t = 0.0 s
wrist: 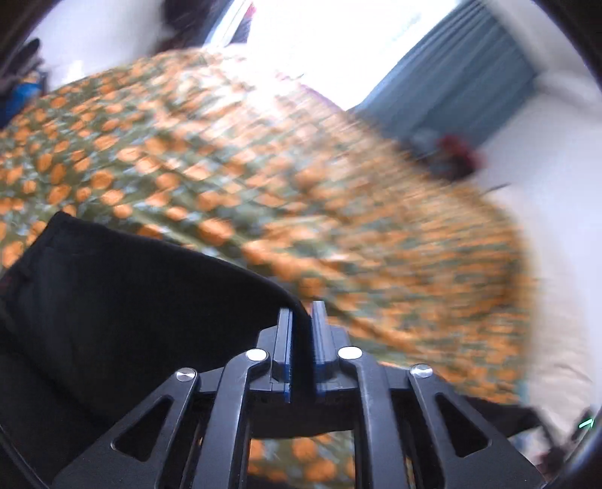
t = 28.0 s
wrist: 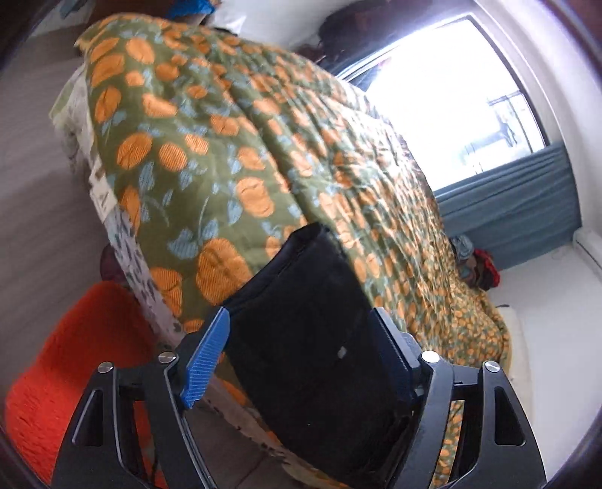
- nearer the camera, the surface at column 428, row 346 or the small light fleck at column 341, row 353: the small light fleck at column 341, row 353
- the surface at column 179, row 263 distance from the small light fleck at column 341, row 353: 17.0 cm
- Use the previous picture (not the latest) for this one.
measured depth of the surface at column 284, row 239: 42.5 cm
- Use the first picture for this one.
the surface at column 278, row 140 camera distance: 61.6 cm
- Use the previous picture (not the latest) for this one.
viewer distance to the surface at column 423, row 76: 133.1 cm
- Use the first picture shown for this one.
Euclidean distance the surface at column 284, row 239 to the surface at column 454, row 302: 68.1 cm
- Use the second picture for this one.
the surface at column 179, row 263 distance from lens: 15.8 cm
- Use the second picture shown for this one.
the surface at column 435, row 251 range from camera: 105.8 cm
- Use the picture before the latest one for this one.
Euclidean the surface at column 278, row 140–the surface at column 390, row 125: 160.3 cm
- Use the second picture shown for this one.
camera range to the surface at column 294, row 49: 183.0 cm
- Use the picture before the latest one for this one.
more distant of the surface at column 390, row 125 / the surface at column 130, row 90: the surface at column 390, row 125
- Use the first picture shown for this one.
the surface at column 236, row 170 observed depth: 45.7 cm
